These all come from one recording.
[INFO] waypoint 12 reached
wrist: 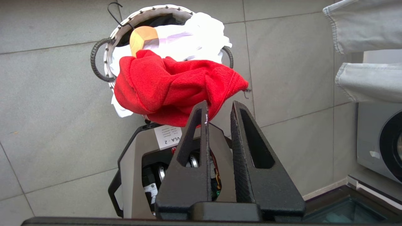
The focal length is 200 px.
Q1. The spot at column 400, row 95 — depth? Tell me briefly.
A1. 572 mm.

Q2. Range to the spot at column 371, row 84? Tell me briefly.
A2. The depth is 631 mm.

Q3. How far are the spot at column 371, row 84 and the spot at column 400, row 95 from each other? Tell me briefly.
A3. ~77 mm

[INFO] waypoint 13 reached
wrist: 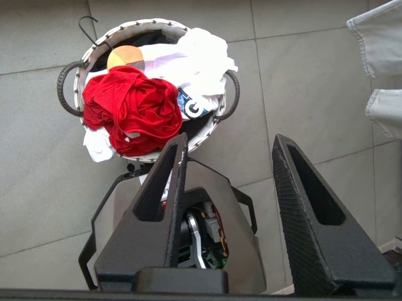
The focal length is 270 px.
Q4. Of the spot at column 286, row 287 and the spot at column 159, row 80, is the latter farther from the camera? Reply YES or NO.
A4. NO

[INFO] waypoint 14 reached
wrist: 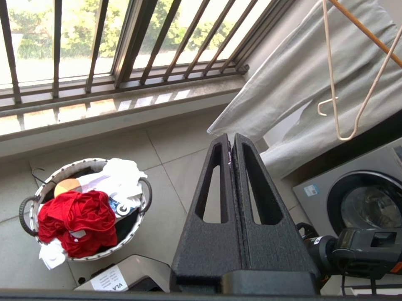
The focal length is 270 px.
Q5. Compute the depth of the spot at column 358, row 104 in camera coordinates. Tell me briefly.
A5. I'd estimate 759 mm.

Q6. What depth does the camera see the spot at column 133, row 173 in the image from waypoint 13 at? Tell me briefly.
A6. About 855 mm from the camera.

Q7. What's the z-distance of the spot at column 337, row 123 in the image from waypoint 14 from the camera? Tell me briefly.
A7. It's roughly 728 mm from the lens.

